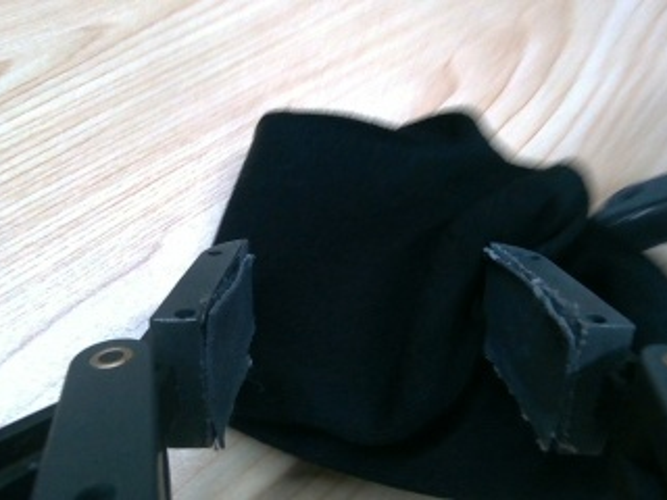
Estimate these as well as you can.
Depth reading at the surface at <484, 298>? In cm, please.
9.9 centimeters

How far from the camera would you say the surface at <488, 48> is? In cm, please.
19.2 centimeters

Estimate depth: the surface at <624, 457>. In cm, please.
6.4 centimeters

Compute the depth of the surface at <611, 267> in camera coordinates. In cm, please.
10.1 centimeters

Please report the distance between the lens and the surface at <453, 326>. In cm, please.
9.6 centimeters

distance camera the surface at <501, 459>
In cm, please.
8.9 centimeters

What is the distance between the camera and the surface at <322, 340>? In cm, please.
9.7 centimeters

